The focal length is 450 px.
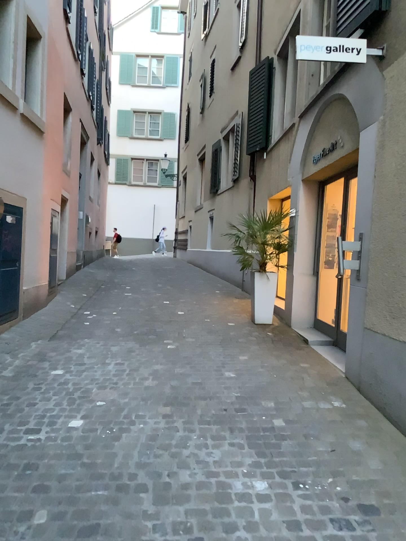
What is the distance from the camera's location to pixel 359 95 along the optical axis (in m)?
4.13

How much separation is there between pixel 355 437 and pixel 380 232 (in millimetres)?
1566

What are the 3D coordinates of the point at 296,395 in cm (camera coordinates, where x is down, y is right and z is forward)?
(101, 73, 349)

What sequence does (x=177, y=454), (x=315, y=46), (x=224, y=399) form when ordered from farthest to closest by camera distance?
1. (x=315, y=46)
2. (x=224, y=399)
3. (x=177, y=454)

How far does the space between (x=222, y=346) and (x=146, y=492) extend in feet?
8.54

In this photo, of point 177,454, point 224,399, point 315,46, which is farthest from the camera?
point 315,46

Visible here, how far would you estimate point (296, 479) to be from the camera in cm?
234

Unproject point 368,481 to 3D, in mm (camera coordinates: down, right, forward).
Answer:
(1137, 867, 2355)

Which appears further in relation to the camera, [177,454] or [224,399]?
[224,399]

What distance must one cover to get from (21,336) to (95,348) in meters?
0.91

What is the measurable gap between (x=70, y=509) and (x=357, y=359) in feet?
8.35

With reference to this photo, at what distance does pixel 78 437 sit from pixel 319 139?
3.85 m

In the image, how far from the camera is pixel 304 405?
10.8 ft

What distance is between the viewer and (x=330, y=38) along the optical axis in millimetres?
3670

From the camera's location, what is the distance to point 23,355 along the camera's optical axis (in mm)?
4195

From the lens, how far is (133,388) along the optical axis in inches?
137

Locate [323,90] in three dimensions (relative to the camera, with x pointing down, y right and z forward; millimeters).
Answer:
(-1785, 1246, 4625)

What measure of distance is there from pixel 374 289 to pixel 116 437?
2.23m

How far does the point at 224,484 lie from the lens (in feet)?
7.46

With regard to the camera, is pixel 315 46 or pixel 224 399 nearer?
pixel 224 399

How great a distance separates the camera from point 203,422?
2.96 meters

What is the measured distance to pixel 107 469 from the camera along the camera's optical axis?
2.37 metres
